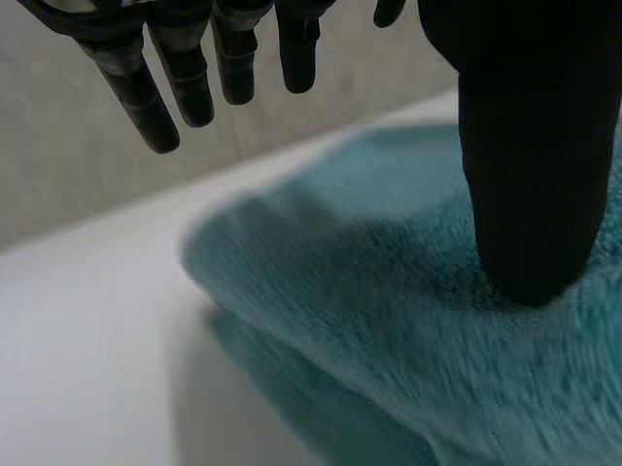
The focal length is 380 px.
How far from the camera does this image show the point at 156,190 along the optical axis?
0.60 metres

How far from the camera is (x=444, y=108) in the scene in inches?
27.68

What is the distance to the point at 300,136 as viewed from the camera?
2.207 ft

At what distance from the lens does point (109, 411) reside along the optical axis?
30.0cm

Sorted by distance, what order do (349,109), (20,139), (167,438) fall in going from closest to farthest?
(167,438) < (20,139) < (349,109)

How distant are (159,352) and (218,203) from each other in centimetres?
25.9

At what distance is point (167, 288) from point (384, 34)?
571mm

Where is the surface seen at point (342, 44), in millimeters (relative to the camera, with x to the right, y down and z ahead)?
(53, -330, 651)

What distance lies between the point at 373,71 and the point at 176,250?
478 millimetres

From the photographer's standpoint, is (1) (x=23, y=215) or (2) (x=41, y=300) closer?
(2) (x=41, y=300)

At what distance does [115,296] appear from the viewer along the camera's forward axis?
1.353ft

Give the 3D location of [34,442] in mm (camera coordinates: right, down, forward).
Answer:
(-209, 156, 286)

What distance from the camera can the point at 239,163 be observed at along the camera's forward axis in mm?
645

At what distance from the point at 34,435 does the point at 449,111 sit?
725 mm

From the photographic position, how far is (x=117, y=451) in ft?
0.89

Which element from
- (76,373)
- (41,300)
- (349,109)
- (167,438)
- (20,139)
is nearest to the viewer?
(167,438)

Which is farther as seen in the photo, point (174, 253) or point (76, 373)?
point (174, 253)

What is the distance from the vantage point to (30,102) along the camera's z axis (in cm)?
50.7

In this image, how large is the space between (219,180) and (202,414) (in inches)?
15.87

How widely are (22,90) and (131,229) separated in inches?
8.97

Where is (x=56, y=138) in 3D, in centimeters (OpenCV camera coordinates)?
(-35.8, -13.8, 53.0)

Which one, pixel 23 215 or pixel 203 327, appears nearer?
pixel 203 327

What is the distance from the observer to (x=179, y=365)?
32.6 cm
